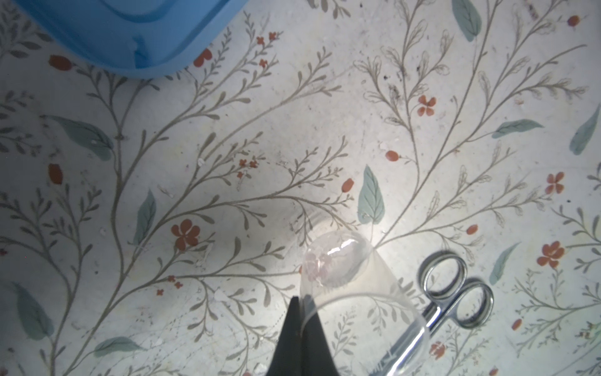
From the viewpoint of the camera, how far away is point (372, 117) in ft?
0.39

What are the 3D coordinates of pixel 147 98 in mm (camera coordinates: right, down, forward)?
(-77, -42, 107)

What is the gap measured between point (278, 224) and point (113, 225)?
88mm

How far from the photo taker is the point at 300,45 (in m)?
0.11

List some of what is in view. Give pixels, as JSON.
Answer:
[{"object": "clear dish", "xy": [338, 265]}]

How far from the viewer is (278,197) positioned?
120mm

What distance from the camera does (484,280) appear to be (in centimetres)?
14.1

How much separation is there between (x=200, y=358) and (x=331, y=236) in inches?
4.11

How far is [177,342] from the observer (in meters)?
0.12

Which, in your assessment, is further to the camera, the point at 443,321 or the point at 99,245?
the point at 443,321

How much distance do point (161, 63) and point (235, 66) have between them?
0.111ft

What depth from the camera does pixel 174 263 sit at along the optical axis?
0.12m

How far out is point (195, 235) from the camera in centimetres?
11.7

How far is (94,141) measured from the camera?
106 mm

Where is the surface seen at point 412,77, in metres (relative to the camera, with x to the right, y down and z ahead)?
(0.063, -0.059, 0.119)

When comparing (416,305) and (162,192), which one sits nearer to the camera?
(162,192)

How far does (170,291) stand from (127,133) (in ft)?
0.27
